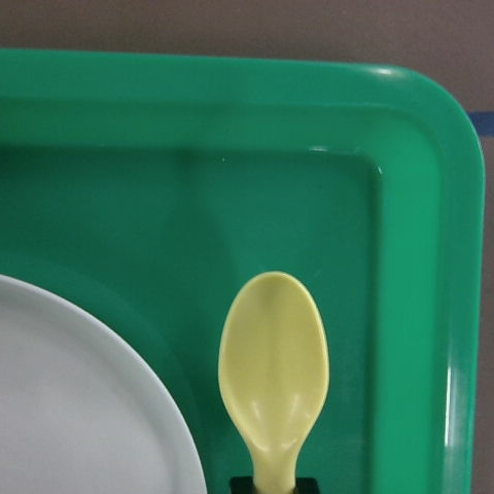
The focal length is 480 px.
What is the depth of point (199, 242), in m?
0.180
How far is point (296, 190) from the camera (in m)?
0.182
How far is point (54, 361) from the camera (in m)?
0.170
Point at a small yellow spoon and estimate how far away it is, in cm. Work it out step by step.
Location: (274, 381)
Edge pixels: (218, 382), (328, 382)
Span in pixels = 328 - 218 = 110 px
True span ~ 3.4 cm
Distance = focal length * true span / span in pixels = 480 * 3.4 / 110 = 14.8 cm
